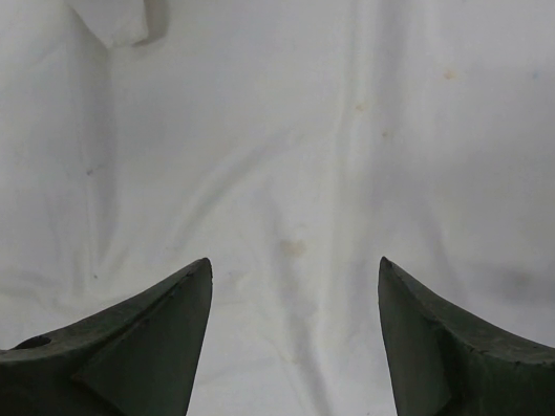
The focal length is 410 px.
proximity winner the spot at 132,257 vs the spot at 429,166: The spot at 429,166.
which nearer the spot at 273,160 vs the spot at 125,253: The spot at 273,160.
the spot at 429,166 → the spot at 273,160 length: 9 cm.
